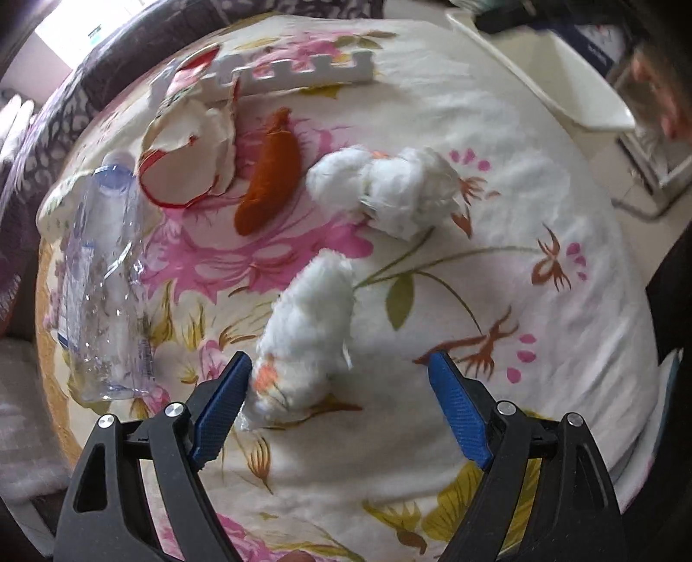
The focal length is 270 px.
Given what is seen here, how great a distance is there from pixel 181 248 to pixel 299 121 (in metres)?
0.112

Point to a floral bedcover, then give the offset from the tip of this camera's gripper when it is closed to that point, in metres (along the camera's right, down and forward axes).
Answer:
(497,259), offset (0.080, -0.049, -0.012)

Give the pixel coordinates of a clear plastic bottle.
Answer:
(103, 281)

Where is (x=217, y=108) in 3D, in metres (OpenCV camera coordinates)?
(-0.079, -0.114, 0.129)

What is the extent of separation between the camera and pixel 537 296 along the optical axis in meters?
0.112

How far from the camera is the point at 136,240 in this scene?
0.153m

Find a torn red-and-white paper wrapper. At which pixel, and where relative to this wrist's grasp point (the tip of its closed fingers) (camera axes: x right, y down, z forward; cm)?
[190, 159], offset (-8.7, -10.8, -0.7)

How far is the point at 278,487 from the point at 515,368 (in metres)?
0.137

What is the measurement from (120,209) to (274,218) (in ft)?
0.515

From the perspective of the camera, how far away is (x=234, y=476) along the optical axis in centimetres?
11.3

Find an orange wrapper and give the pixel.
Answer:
(268, 182)

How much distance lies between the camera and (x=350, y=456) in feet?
0.359

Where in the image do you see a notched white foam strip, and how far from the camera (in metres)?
(283,78), 0.141 metres

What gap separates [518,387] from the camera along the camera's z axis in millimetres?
104

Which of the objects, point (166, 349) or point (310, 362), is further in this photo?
point (166, 349)

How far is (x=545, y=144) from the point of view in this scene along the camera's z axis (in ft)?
0.413

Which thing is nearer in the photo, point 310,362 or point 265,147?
point 310,362

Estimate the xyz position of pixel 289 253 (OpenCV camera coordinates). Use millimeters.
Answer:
(-26, -17, 133)

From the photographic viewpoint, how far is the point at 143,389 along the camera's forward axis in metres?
0.130

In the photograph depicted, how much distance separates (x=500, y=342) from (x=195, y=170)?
0.193 meters

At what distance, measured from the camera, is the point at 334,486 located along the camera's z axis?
0.107 m

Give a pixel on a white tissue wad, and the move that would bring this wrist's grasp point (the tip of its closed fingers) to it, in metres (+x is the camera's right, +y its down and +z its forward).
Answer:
[307,328], offset (-0.012, -0.020, -0.037)
